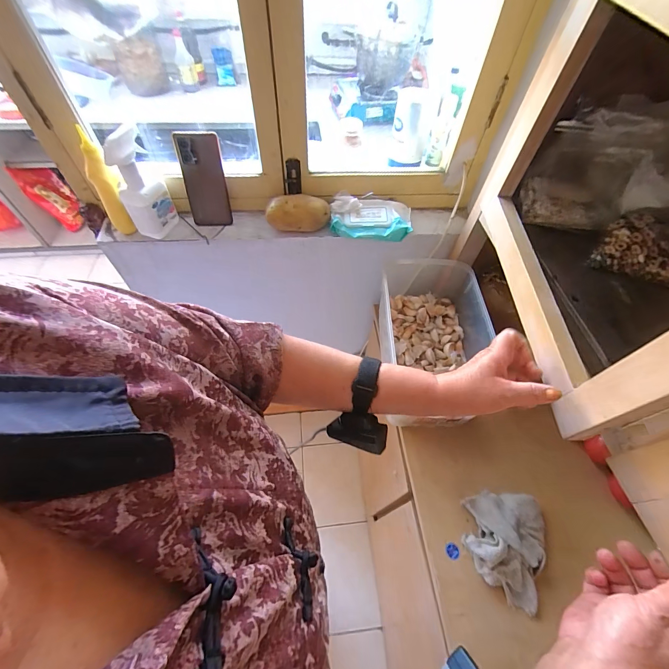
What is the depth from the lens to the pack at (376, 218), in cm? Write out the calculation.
Opposite edges: (330, 215), (411, 222)
True span across the view ≈ 16.8 cm
Span in pixels = √((411 − 330)² + (222 − 215)²) = 81 px
Focal length ≈ 320 px
Distance from the camera = focal length × true span ÷ span in pixels = 320 × 16.8 ÷ 81 = 66.4 cm
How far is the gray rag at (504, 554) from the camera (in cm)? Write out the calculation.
Opposite edges: (527, 494), (527, 615)
True span across the view ≈ 20.2 cm
Span in pixels = 615 − 494 = 121 px
Distance from the camera = focal length × true span ÷ span in pixels = 320 × 20.2 ÷ 121 = 53.4 cm
